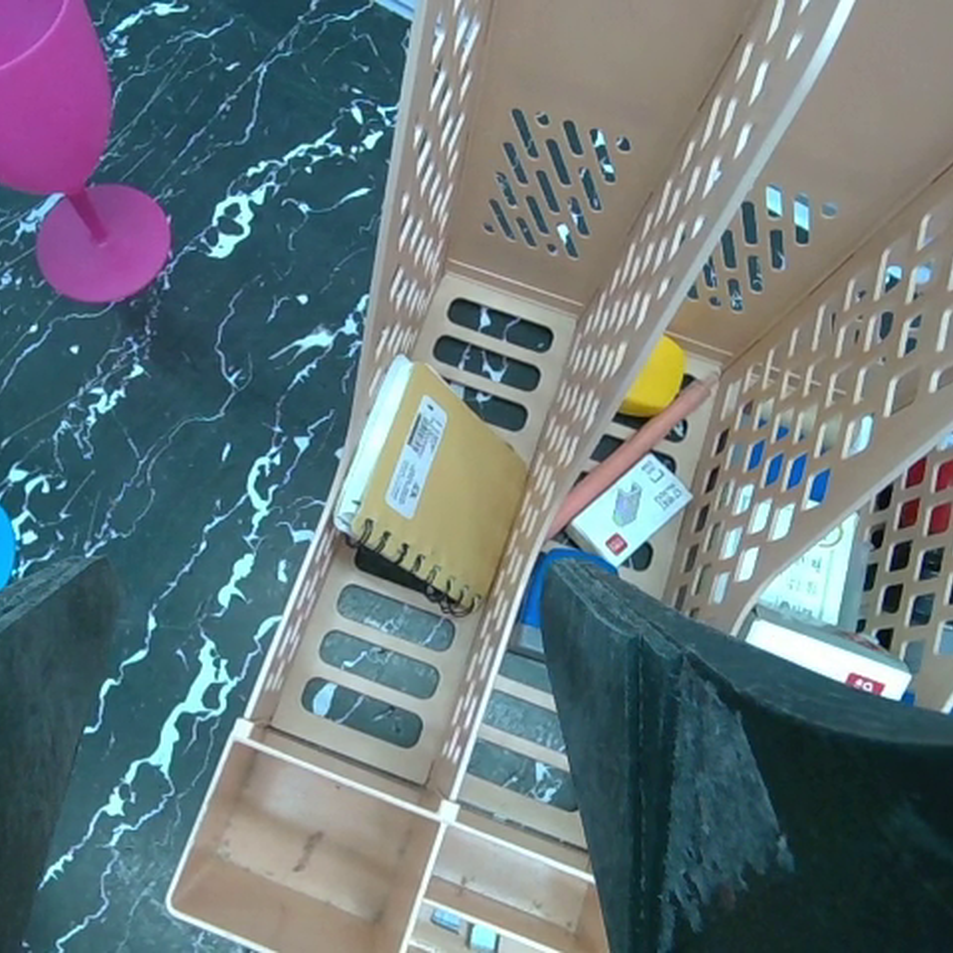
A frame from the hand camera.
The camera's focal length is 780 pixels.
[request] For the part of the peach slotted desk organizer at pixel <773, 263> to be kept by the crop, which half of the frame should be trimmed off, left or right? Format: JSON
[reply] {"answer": "left"}
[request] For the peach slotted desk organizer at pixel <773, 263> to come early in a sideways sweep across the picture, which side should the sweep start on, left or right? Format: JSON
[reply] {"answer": "right"}
